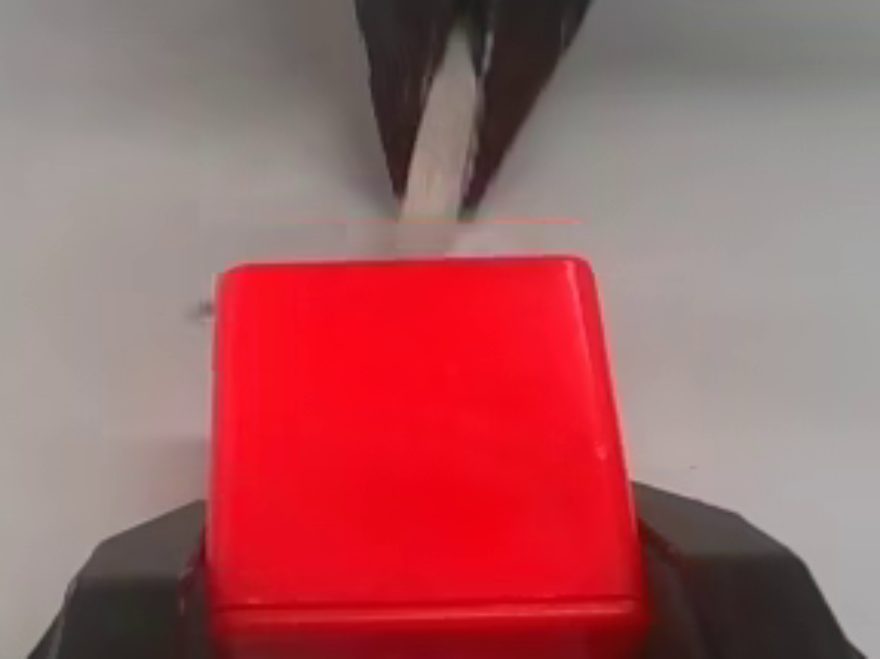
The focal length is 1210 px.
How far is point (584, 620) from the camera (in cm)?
7.7
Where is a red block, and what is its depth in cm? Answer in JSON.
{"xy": [415, 458], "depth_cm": 8.3}
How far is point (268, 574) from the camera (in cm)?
7.9
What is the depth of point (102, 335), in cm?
11.7
